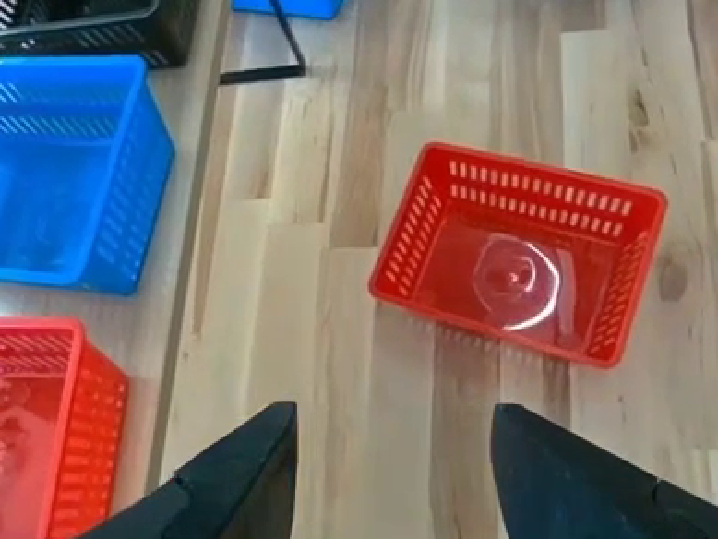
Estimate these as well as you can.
(1) Tell me how to nudge the arm so it's aiming right at the blue basket seen at (8,185). I need it in centimetres.
Solution: Left: 21.7 cm; up: 1.5 cm.
(2) How far should I advance the hand so its fingertips are level with the blue basket seen at (8,185) (centimetres)?
Solution: 26.6 cm.
(3) TCP to the black basket seen at (122,21), side/vertical/depth components (centimetres)?
Solution: Left: 13.6 cm; up: 10.3 cm; forward: 26.4 cm.
(4) Need the left-right offset of the red basket seen at (517,251) wrt the fingertips. I need it in centimetres.
Solution: Right: 10.7 cm.
(5) Can you tell how far the red basket seen at (517,251) is from the camera (centimetres)?
Solution: 42.5 cm.
